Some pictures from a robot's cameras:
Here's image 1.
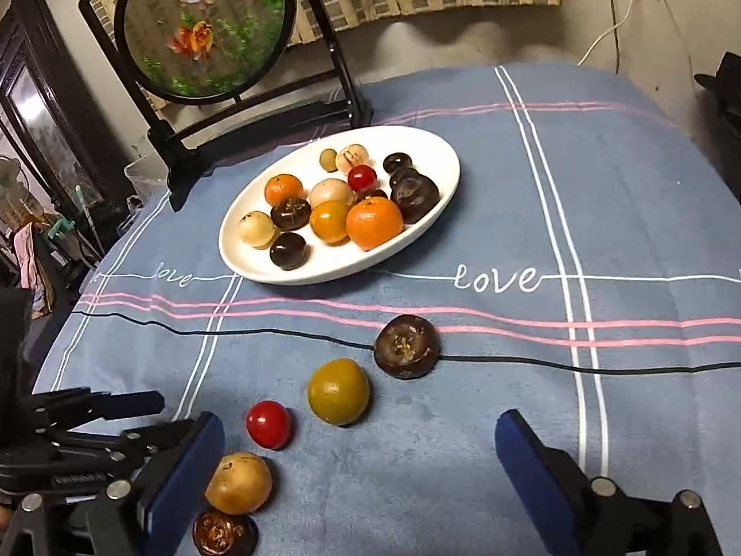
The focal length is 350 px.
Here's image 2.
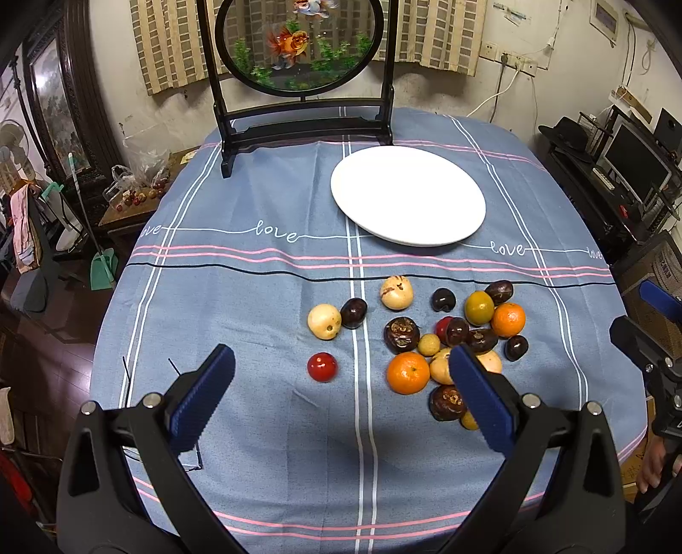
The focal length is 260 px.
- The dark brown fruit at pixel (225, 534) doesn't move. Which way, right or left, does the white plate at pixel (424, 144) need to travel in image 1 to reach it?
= left
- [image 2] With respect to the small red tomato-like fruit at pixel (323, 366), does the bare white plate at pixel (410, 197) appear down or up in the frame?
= up
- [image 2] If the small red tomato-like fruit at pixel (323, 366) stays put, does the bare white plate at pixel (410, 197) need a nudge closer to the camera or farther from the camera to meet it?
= closer
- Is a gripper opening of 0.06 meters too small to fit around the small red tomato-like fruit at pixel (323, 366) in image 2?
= no
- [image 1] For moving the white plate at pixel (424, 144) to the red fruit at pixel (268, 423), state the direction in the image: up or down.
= down
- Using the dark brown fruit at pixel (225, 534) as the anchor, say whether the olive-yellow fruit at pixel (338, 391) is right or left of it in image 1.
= right
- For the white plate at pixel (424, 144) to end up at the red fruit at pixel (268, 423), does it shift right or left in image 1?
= left
